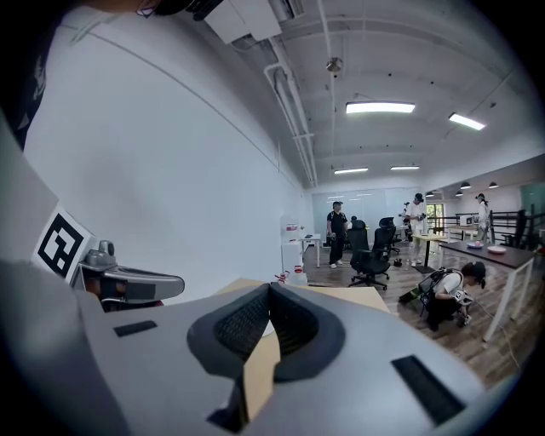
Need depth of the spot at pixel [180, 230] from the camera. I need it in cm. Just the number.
58.8
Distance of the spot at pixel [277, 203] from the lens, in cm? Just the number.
197.3
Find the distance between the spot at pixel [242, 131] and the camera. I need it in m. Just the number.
1.123
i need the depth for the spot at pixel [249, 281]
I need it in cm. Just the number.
94.4
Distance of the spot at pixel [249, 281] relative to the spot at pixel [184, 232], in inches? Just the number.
24.2
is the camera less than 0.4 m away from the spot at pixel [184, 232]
no
